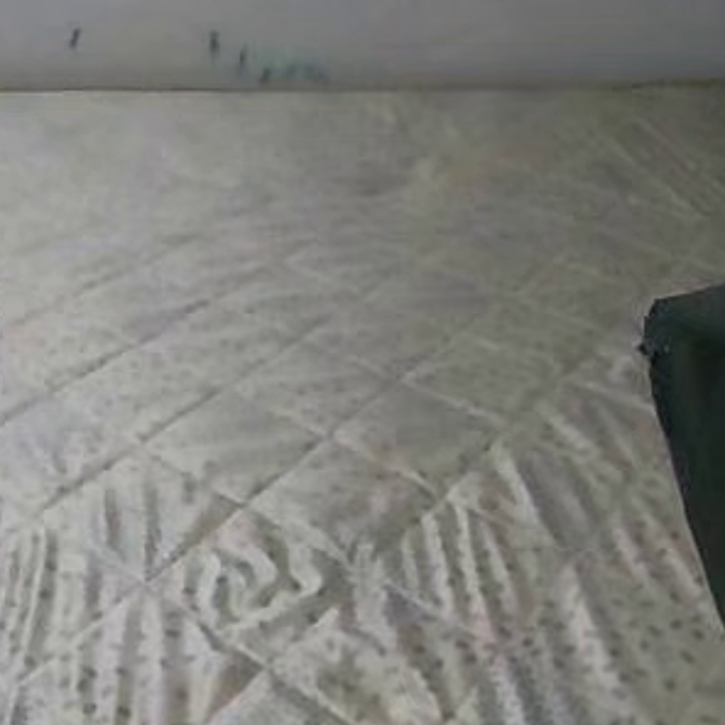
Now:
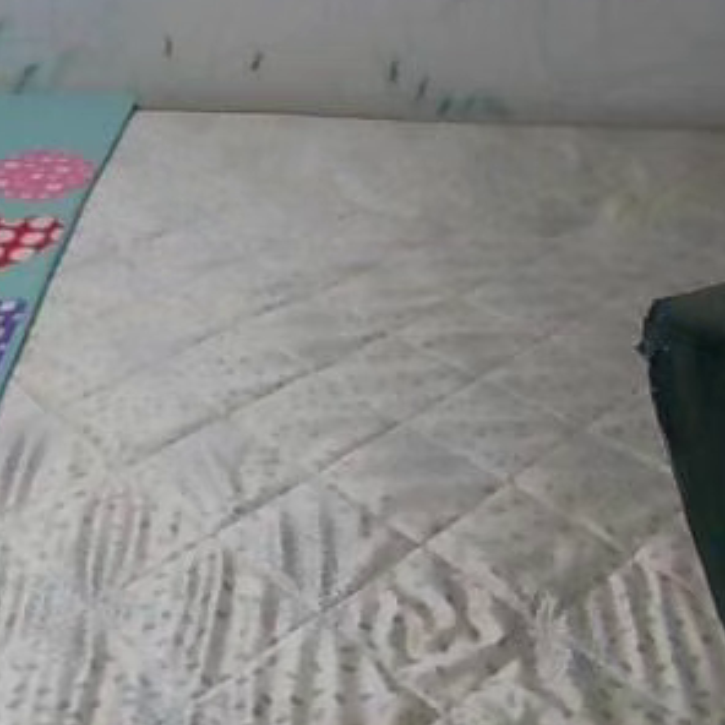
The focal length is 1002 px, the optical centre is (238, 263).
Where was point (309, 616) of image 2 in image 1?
[134, 586]
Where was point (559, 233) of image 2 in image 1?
[376, 194]
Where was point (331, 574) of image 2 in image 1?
[155, 543]
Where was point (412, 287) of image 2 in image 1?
[235, 255]
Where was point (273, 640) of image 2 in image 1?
[97, 614]
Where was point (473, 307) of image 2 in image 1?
[294, 271]
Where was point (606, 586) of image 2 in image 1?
[419, 527]
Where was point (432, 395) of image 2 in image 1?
[254, 359]
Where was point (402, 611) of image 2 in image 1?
[226, 571]
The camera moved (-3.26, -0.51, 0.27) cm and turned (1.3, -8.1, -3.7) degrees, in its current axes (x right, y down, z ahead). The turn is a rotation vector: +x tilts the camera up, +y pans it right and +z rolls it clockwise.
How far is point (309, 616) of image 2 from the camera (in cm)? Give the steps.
Same point in image 1: (134, 586)
Lens distortion: small
Without the rotation = (134, 586) rotated by (-1.3, 8.1, 3.7) degrees = (254, 606)
Shift in x = 254 - 309 = -55 px
Pixels from centre = 254 - 238 = 16 px
Depth = (focal length * move right - pixels from centre * move ahead) / shift = (1002 * (-3.26) - 16 * 0.27) / (-55) = (-3266.52 - 4.32) / (-55) = -3270.84 / (-55) = 59.5 cm
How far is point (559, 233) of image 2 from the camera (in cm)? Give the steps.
Same point in image 1: (376, 194)
Lens distortion: small
Without the rotation = (376, 194) rotated by (-1.3, 8.1, 3.7) degrees = (527, 229)
Shift in x = 527 - 559 = -32 px
Pixels from centre = 527 - 238 = 289 px
Depth = (focal length * move right - pixels from centre * move ahead) / shift = (1002 * (-3.26) - 289 * 0.27) / (-32) = (-3266.52 - 78.03) / (-32) = -3344.55 / (-32) = 104.5 cm
